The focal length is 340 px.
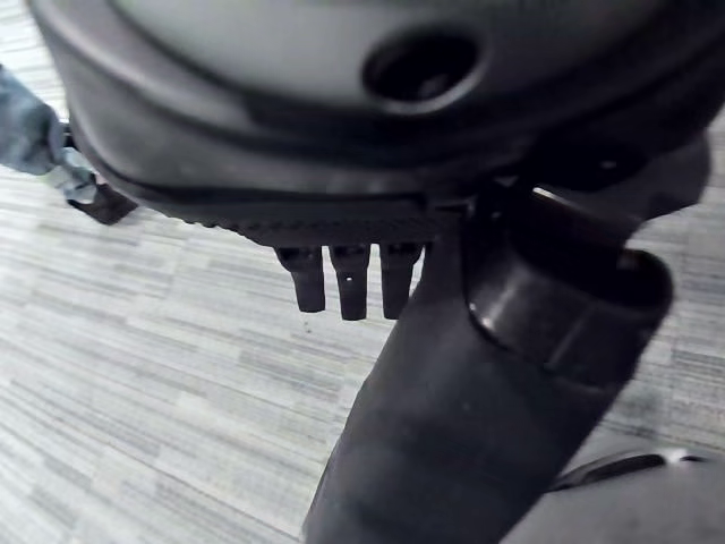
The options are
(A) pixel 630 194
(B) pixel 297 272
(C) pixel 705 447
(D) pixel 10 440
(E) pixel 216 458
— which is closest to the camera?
(A) pixel 630 194

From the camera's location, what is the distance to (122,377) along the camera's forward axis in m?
0.773

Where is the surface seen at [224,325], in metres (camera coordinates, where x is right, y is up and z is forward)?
(-0.337, -0.083, 0.739)

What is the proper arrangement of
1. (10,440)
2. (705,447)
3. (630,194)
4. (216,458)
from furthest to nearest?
(10,440), (216,458), (705,447), (630,194)

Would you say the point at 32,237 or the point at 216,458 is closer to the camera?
the point at 216,458

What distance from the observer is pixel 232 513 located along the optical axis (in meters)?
0.631

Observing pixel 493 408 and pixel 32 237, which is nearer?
pixel 493 408

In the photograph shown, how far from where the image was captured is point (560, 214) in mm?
59

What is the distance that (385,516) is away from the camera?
11.3 cm

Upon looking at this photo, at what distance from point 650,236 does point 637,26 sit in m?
0.674

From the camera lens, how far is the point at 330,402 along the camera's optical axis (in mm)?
637

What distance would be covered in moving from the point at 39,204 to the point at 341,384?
1.112 metres

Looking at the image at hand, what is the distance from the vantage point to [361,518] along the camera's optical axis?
0.118m

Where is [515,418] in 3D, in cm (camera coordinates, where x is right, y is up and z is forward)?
(2.9, -2.8, 7.2)

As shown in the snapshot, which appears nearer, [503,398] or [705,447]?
[503,398]

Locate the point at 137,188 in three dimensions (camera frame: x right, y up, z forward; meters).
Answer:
(-0.046, 0.019, 0.064)

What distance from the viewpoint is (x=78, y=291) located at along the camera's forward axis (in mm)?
878

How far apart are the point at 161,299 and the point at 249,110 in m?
0.904

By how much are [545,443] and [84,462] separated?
39.90 inches

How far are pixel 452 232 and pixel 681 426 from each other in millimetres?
641

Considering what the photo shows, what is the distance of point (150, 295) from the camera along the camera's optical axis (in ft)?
2.669

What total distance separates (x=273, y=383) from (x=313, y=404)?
3.73 inches

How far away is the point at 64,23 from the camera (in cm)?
4.9
